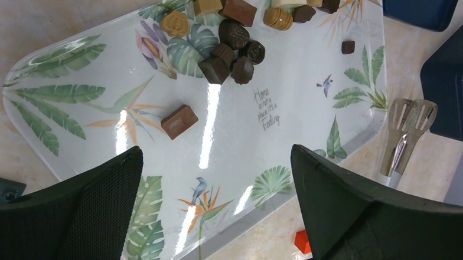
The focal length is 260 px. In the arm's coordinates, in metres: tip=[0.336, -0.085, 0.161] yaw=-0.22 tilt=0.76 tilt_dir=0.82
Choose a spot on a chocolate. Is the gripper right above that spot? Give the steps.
Chocolate: at (237, 10)
Where the gripper would land: (161, 109)
Error right in the image ≈ 0.078 m
Error up in the image ≈ 0.100 m
Image right, in the arm's axes = (cos(yaw), sin(yaw)) = (cos(-0.22), sin(-0.22)) = (0.976, -0.218)
Image up, in the arm's axes = (-sin(yaw), cos(yaw)) = (0.218, 0.976)
Move = error right × image right + error up × image up = 0.078 × (0.976, -0.218) + 0.100 × (0.218, 0.976) = (0.098, 0.081) m
Target = tip + move = (0.336, -0.085) + (0.098, 0.081) = (0.434, -0.004) m
Length of the move = √(0.098² + 0.081²) = 0.127 m
Lined up (within 0.02 m)? 0.127 ≥ 0.02, so no
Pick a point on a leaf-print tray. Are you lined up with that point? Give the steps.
Leaf-print tray: at (93, 90)
Where the gripper would land: (161, 109)
Error right in the image ≈ -0.063 m
Error up in the image ≈ 0.024 m
Image right, in the arm's axes = (cos(yaw), sin(yaw)) = (cos(-0.22), sin(-0.22)) = (0.976, -0.218)
Image up, in the arm's axes = (-sin(yaw), cos(yaw)) = (0.218, 0.976)
Move = error right × image right + error up × image up = -0.063 × (0.976, -0.218) + 0.024 × (0.218, 0.976) = (-0.056, 0.037) m
Target = tip + move = (0.336, -0.085) + (-0.056, 0.037) = (0.280, -0.048) m
Length of the move = √((-0.056)² + 0.037²) = 0.067 m
Lined up (within 0.02 m)? 0.067 ≥ 0.02, so no
